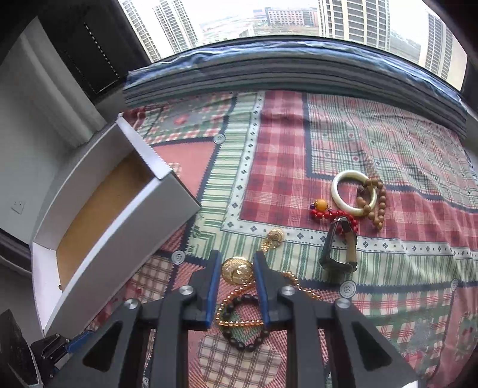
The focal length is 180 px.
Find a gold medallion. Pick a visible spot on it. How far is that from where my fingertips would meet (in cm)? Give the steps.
Where the fingertips would meet: at (237, 256), depth ~ 12.9 cm
Gold medallion: at (237, 270), depth ~ 11.9 cm
Ahead = object depth - fingertip depth = 11.9 - 12.9 = -1.0 cm
Right of the fingertips ~ 0.0 cm
Down from the fingertips ~ 0.7 cm
Straight-line distance = sqrt(ahead**2 + right**2 + down**2) = sqrt((-1.0)**2 + 0.0**2 + 0.7**2) = 1.2 cm
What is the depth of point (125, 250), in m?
0.228
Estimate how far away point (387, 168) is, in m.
0.241
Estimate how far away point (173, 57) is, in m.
0.471
